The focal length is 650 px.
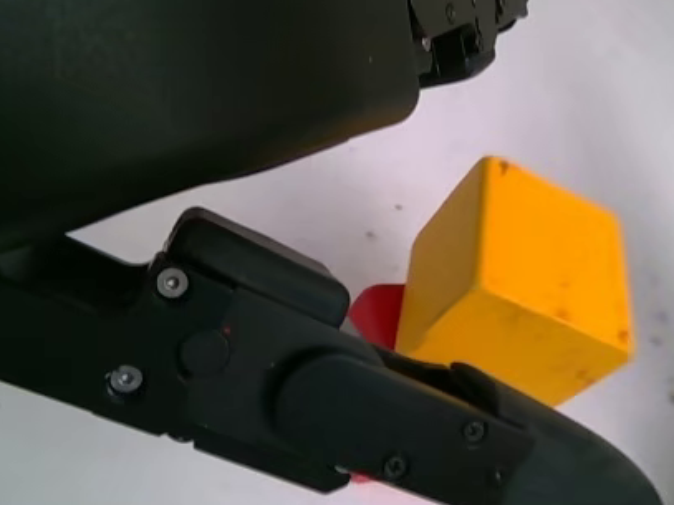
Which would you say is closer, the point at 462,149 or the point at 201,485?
the point at 201,485

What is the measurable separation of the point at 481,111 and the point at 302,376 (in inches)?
11.09

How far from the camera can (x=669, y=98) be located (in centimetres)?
42.8

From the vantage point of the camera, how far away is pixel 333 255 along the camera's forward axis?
9.96 inches

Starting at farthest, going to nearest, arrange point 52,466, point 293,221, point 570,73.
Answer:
point 570,73
point 293,221
point 52,466

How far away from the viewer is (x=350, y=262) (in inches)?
10.00

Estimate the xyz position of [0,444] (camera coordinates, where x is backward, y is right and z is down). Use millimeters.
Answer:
(-174, -89, 51)

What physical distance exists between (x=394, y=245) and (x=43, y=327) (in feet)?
0.663

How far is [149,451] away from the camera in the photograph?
187 mm

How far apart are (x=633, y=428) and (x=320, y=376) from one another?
0.230 m

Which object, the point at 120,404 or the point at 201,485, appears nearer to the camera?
the point at 120,404

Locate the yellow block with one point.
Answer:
(522, 280)

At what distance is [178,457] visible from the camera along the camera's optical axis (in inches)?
7.41

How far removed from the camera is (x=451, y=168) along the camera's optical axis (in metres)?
0.308

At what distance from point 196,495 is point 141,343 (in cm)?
12.1

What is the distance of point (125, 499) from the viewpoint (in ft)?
0.580

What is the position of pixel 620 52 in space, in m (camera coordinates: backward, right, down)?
(-0.430, 0.191, -0.135)

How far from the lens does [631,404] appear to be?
0.274 m
